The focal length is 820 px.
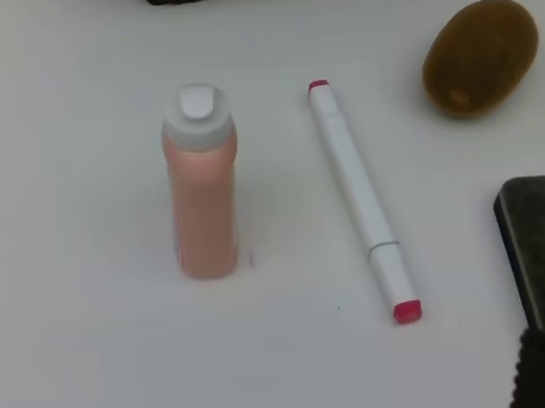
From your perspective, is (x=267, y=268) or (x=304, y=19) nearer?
(x=267, y=268)

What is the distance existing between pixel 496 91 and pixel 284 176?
0.419 ft

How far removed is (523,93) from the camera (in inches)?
20.27

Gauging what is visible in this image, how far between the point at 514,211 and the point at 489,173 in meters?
0.043

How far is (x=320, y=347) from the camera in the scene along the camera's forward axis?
1.368ft

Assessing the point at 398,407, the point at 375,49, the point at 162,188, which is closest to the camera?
the point at 398,407

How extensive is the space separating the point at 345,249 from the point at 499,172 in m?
0.105

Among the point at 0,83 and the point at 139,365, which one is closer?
the point at 139,365

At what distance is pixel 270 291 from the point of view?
432 mm

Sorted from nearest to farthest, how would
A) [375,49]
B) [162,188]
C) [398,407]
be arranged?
[398,407]
[162,188]
[375,49]

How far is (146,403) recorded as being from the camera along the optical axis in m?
0.397

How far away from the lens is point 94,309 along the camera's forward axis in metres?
0.422

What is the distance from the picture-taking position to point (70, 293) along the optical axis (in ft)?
1.400

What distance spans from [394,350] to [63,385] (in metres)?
0.162

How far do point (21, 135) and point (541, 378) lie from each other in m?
0.415

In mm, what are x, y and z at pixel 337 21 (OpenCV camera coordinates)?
(43, -121, 544)

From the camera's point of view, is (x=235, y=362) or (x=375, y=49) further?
(x=375, y=49)

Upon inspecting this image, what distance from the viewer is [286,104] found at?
50.3cm

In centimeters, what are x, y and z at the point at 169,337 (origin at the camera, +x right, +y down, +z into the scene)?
(-5.2, 6.7, 41.6)

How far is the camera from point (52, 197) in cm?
45.8

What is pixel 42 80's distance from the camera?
504mm

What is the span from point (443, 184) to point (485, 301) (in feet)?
0.241

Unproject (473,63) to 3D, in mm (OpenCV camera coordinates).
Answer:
(112, -79, 466)
